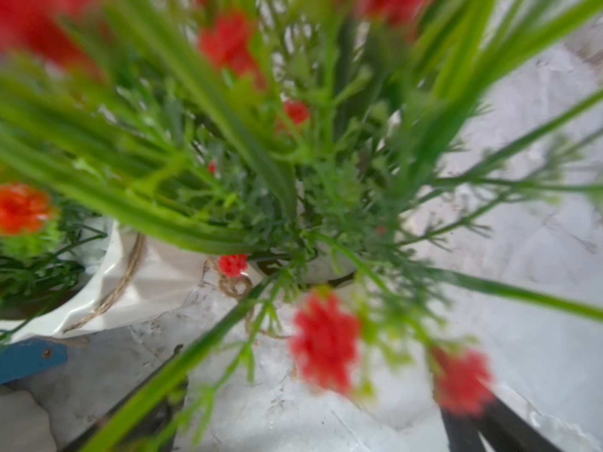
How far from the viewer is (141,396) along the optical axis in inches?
2.91

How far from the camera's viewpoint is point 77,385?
17.4cm

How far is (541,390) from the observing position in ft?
0.522

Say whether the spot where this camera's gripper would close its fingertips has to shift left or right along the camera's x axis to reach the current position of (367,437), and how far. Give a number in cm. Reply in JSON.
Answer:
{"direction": "right", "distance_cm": 3.8}

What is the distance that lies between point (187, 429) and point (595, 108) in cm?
37.2

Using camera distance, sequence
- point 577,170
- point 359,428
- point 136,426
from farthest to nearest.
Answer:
point 577,170
point 359,428
point 136,426

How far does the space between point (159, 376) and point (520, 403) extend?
0.210 m

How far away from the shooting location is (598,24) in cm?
20.5

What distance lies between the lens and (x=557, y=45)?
0.668ft

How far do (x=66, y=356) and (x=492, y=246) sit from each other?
0.303 metres

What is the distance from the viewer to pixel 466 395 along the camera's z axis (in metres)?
0.073

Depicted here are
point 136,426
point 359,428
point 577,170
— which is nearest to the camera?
point 136,426

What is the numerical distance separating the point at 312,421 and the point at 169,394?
0.114m

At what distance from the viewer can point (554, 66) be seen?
0.657 ft

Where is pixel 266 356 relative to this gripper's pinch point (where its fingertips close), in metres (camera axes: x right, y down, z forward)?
(-0.028, 0.032, 0.077)

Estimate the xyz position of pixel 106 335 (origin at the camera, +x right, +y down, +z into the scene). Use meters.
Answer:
(-0.134, 0.070, 0.180)

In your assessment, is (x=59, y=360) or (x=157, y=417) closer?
(x=157, y=417)

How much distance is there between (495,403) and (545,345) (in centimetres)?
14.9

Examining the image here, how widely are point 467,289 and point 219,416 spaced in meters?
0.184

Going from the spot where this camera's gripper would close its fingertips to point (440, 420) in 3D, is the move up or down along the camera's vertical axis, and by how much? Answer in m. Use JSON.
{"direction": "down", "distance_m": 0.066}

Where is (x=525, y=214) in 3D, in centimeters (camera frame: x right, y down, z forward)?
(16.5, -0.8, 18.0)

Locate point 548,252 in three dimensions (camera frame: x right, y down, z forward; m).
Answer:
(0.177, 0.018, 0.174)

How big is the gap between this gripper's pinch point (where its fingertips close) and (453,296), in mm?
128

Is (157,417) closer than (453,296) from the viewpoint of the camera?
Yes

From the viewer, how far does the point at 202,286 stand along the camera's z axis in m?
0.183

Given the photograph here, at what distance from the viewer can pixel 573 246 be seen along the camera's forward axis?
0.571 feet
